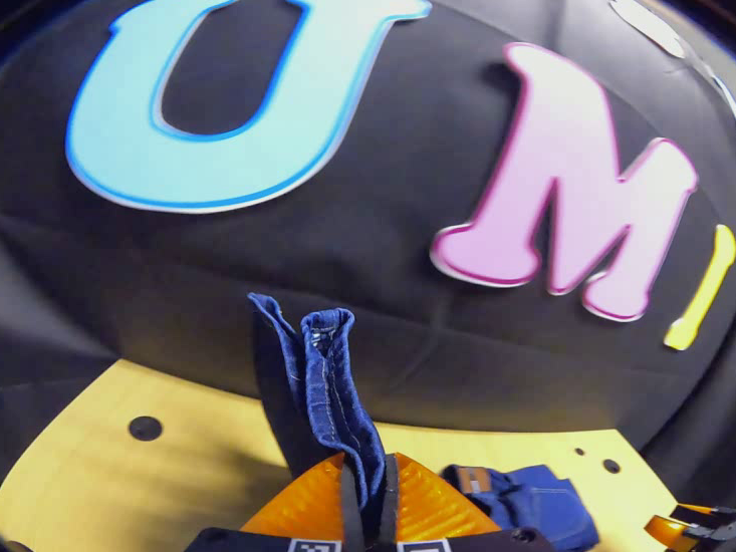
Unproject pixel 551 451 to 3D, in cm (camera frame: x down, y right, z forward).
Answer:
(37.8, 36.5, 46.5)

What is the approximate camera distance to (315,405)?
13.2 cm

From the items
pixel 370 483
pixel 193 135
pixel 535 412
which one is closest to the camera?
pixel 370 483

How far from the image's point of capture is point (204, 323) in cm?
35.8

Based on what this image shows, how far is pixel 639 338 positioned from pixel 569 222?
0.976ft

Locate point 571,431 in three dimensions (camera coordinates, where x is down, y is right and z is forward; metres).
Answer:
(0.364, 0.444, 0.513)

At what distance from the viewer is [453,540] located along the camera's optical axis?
2.04 inches

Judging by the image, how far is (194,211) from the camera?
0.274 metres

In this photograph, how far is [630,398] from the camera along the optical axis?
0.462 metres

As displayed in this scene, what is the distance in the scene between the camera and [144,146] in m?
0.236

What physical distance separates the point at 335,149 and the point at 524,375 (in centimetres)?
41.0

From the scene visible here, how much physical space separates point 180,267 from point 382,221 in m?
0.223

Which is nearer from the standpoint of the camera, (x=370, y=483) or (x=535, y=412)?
(x=370, y=483)

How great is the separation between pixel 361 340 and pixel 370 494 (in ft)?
0.905

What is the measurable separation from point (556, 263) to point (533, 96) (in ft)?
0.670

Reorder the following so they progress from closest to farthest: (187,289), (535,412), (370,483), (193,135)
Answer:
(370,483)
(193,135)
(187,289)
(535,412)

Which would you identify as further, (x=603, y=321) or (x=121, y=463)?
(x=603, y=321)

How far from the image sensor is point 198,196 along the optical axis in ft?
0.872

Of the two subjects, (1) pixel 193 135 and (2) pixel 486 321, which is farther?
(2) pixel 486 321

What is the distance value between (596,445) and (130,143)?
990mm

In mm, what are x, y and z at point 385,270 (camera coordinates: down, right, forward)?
(-6, 17, 316)

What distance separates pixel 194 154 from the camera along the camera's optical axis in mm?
247

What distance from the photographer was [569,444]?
492mm
